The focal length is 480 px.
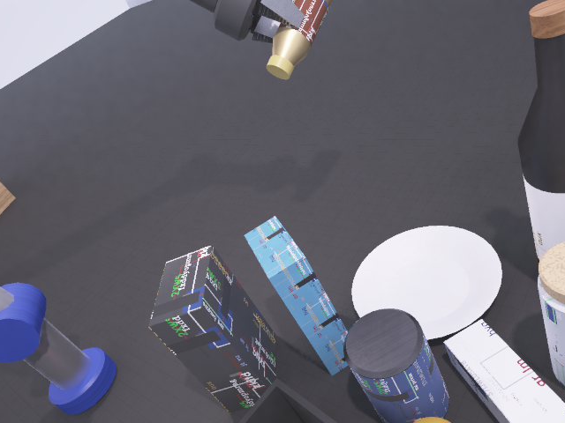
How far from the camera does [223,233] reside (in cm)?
87.9

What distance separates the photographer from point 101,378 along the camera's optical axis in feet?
2.230

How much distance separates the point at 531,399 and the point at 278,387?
229mm

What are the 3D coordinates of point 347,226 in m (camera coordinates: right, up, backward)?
(0.102, -0.023, -0.743)

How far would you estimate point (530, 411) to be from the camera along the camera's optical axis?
0.391m

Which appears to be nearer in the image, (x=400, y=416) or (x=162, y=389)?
(x=400, y=416)

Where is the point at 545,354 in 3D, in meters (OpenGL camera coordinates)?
(0.259, -0.141, -0.460)

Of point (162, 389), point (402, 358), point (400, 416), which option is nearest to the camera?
point (402, 358)

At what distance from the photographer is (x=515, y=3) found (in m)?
1.109

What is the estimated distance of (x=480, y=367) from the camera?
0.437 m

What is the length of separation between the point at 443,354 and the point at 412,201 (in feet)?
0.901

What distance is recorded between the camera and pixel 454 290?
1.834 ft

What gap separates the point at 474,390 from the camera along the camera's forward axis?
0.461m

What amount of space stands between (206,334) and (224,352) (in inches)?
1.30

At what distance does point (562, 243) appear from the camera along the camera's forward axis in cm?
37.5

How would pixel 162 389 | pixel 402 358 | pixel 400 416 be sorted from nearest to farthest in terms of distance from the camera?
pixel 402 358 → pixel 400 416 → pixel 162 389

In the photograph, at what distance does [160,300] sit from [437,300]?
0.316 meters

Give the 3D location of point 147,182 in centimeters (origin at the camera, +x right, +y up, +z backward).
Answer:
(-33.9, 7.2, -121.4)

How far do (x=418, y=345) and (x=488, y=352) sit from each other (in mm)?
92

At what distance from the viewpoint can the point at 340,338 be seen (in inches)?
20.65

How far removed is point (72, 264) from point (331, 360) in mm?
719

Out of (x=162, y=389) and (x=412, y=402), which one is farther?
(x=162, y=389)
